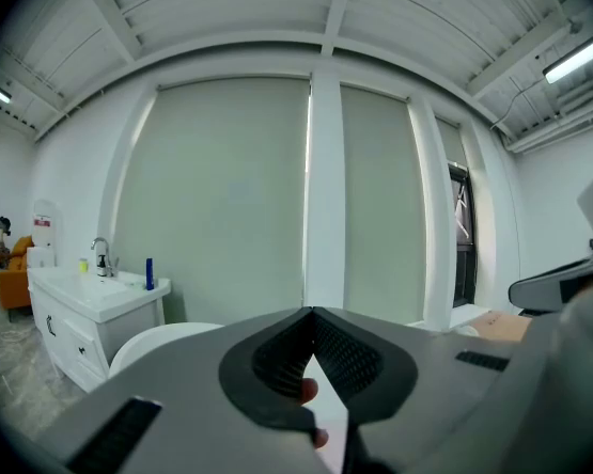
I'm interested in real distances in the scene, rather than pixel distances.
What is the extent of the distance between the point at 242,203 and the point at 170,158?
73.9cm

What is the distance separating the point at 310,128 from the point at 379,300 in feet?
4.43

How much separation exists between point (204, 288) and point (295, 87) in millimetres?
1754

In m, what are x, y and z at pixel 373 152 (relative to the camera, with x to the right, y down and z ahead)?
(0.604, -0.679, 1.106)

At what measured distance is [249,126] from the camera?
106.5 cm

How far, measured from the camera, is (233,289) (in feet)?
3.28

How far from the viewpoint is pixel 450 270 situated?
87.9 centimetres

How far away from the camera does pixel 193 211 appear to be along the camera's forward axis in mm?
1016

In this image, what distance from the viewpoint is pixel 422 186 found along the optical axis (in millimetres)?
1114

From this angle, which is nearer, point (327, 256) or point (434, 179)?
point (327, 256)

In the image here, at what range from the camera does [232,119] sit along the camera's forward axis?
1.06m

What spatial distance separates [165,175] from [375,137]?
66.99 inches

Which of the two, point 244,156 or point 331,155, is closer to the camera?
point 331,155

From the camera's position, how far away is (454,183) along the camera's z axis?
1.30 metres

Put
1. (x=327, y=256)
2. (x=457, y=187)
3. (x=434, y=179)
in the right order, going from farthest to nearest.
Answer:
(x=457, y=187), (x=434, y=179), (x=327, y=256)

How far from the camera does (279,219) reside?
1038 mm

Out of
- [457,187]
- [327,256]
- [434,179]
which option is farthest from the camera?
[457,187]

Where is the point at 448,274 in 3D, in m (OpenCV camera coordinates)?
(1.095, 0.293, 0.882)

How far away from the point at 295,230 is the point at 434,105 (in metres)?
1.97

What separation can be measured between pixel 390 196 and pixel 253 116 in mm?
1236

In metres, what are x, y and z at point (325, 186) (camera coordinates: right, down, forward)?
(0.169, -0.303, 0.922)

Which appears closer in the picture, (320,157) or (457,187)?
(320,157)

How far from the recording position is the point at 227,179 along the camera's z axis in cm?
103.8
